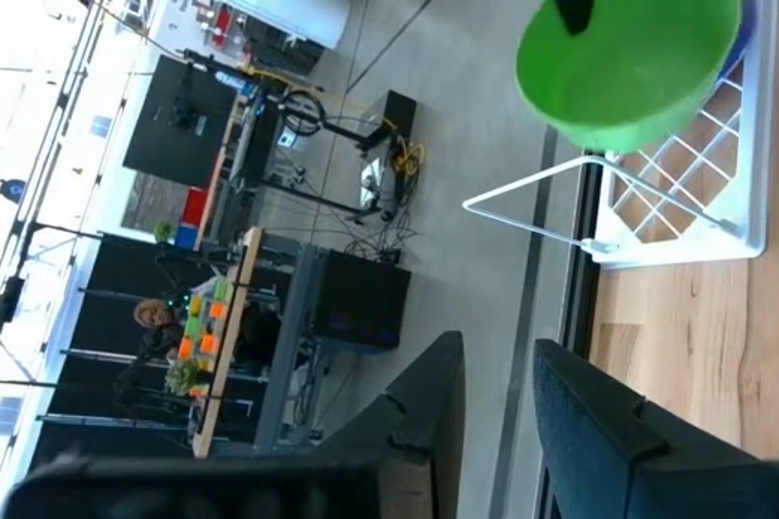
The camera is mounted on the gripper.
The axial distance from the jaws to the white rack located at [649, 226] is 27.0 cm.
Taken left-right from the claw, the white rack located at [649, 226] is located 14.0 cm to the right.
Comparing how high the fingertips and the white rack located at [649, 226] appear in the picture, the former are lower.
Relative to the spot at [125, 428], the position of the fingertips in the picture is higher.
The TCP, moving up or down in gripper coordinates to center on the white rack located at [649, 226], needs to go 3.8 cm down.
